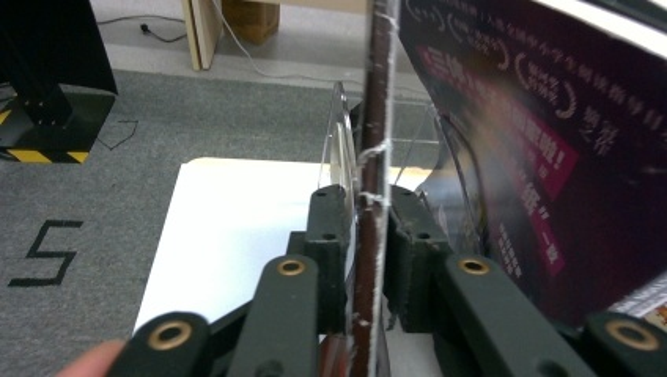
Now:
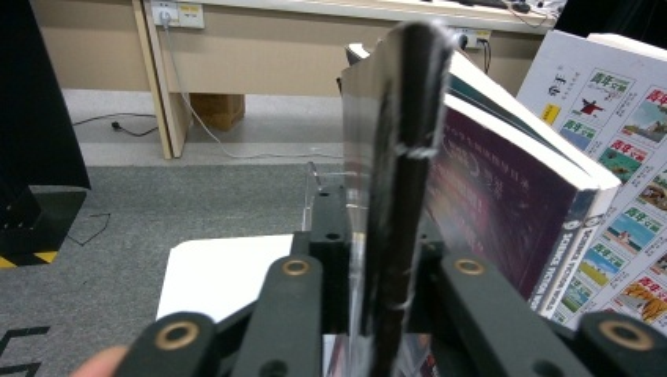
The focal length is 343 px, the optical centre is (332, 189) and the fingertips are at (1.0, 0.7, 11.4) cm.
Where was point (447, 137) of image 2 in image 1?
[528, 58]
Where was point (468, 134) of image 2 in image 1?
[570, 51]
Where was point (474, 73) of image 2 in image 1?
out of view
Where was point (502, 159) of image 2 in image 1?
[633, 93]
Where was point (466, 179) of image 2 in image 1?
[544, 121]
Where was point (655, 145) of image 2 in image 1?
out of view
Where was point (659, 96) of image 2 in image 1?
out of view
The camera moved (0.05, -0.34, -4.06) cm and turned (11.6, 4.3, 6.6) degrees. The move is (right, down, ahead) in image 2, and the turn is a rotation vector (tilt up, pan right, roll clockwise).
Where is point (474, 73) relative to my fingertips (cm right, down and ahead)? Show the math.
Same point in image 1: out of view, so can't triangulate
Depth by eye ≈ 16.6 cm
Right of the camera = (x - centre x) × depth / focal length = (474 - 332) × 16.6 / 343 = 6.9 cm
Down from the camera = (y - centre y) × depth / focal length = (73 - 189) × 16.6 / 343 = -5.6 cm
From the fingertips = (right, down, depth) - fingertips = (6.9, -5.6, 16.6) - (1.0, 0.7, 11.4) = (5.9, -6.3, 5.2) cm
Would closing now pinch that exact spot? no
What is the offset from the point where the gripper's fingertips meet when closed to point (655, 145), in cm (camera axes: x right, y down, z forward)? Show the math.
Same point in image 1: out of view, so can't triangulate
Depth by eye ≈ 22.1 cm
Right of the camera ≈ 21.0 cm
Down from the camera ≈ -2.9 cm
From the fingertips = (right, down, depth) - fingertips = (21.0, -2.9, 22.1) - (1.0, 0.7, 11.4) = (20.0, -3.6, 10.7) cm
Would closing now pinch that exact spot? no
